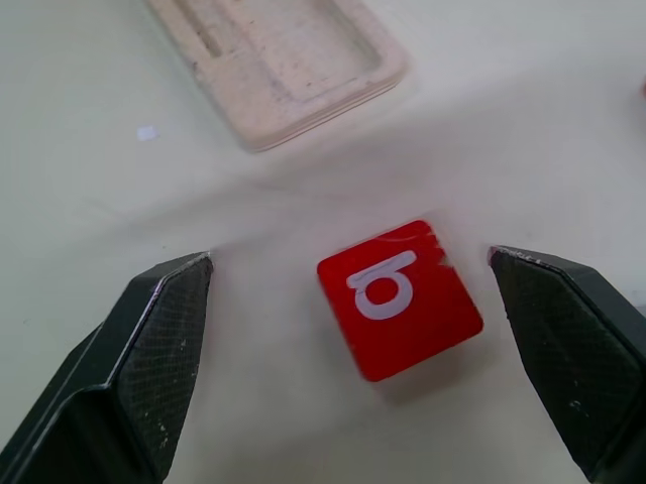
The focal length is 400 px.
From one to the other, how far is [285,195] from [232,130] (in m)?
0.026

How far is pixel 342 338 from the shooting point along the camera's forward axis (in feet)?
0.322

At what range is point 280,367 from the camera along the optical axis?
0.315ft

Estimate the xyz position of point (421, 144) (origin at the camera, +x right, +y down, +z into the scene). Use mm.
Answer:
(30, -29, 116)

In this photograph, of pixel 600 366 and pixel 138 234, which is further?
pixel 138 234

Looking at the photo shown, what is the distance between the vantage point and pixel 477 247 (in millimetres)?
106

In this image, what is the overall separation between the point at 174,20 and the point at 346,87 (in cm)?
5.8

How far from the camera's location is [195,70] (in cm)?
11.8

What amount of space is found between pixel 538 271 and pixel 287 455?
6.7cm

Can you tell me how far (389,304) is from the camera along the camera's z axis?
0.093m

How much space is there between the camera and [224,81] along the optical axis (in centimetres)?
11.7

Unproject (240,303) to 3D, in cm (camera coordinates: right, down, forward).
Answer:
(-2.0, 1.6, 10.2)

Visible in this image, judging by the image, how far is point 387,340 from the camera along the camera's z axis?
3.57 inches

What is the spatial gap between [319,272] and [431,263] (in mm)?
27

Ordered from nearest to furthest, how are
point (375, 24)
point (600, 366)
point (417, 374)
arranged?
point (600, 366), point (417, 374), point (375, 24)

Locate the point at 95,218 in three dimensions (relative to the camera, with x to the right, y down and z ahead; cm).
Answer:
(-6.1, -0.7, 10.8)

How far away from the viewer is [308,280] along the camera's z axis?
0.340 ft

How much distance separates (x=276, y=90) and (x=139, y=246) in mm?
59

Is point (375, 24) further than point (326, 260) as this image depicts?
Yes

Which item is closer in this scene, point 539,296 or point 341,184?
point 539,296

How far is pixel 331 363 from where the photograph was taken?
9.6 centimetres

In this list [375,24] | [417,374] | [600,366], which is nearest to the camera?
[600,366]
